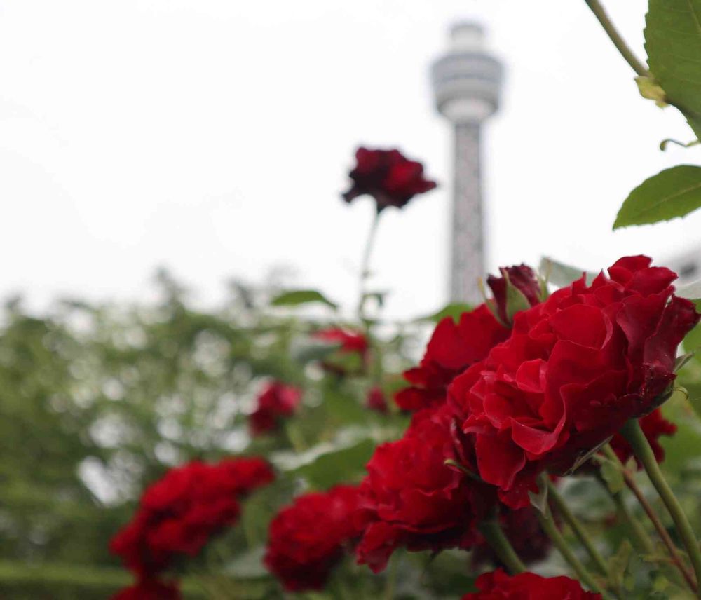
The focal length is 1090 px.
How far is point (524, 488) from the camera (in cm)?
38.9
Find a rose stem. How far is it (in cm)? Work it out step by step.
Position in the image: (652, 517)
Edge pixels: (608, 444), (695, 590)
Span in pixels = √((695 − 608)² + (590 − 444)²) = 170 px
True span ≈ 6.9 cm
Distance = focal length × true span ÷ span in pixels = 1090 × 6.9 ÷ 170 = 44.2 cm
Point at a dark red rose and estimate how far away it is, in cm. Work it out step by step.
Position in the image: (415, 494)
Edge pixels: (381, 570), (446, 404)
Span in pixels = √((446 − 381)² + (570 − 404)²) = 178 px
True span ≈ 7.0 cm
Distance = focal length × true span ÷ span in pixels = 1090 × 7.0 ÷ 178 = 42.9 cm
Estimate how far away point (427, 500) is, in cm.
42.0
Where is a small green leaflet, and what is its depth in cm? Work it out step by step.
Position in the image: (301, 298)
Edge pixels: (273, 298), (337, 304)
Span in pixels = √((337 − 273)² + (304 − 298)²) = 64 px
True span ≈ 4.2 cm
Distance = focal length × true span ÷ span in pixels = 1090 × 4.2 ÷ 64 = 71.5 cm
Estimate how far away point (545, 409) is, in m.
0.380
